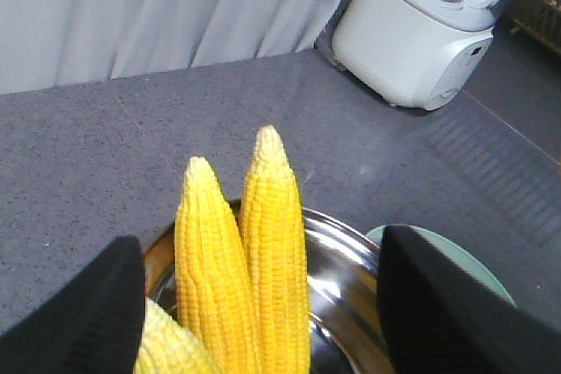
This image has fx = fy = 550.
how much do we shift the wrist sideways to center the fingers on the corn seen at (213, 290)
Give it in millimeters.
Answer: 26 millimeters left
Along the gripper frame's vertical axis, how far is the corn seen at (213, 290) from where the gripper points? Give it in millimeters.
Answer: 143 millimeters down
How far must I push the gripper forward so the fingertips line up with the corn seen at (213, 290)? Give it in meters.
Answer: about 0.18 meters
